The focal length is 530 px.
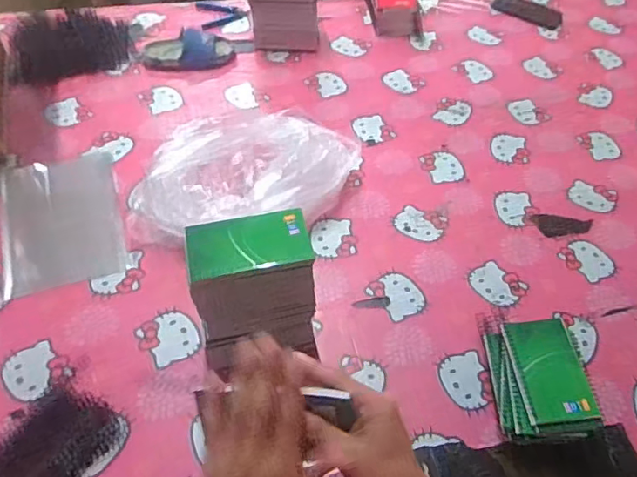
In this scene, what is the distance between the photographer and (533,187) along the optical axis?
3.062 feet

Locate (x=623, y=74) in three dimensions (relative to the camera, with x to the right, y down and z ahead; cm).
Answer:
(70.3, -37.9, 117.8)

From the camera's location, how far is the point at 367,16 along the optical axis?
4.152 ft

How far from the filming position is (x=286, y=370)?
411mm

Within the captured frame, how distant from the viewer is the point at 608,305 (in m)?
0.778

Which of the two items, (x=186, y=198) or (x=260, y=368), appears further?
(x=186, y=198)

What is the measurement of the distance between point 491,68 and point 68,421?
3.396ft

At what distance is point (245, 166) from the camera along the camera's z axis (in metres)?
0.890

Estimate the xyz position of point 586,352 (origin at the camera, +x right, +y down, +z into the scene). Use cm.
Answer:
(38.7, 16.5, 73.2)

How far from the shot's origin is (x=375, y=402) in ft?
1.379

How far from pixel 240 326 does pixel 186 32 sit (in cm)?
71.6

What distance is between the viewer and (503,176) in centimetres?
95.3

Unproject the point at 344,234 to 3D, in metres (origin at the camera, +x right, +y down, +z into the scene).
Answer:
(0.044, -0.006, 0.861)

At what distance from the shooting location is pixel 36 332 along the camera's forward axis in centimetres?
76.3

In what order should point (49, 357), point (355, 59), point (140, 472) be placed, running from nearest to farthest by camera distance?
1. point (140, 472)
2. point (49, 357)
3. point (355, 59)

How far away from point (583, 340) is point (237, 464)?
558mm

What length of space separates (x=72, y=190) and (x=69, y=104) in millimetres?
206

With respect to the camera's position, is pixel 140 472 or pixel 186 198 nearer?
pixel 140 472

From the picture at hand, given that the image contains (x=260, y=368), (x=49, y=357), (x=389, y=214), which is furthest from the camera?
(x=389, y=214)

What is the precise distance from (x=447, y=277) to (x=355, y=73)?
555 millimetres

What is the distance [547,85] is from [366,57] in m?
0.406

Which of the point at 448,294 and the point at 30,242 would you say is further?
the point at 30,242

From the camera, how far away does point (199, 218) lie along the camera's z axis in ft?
2.578
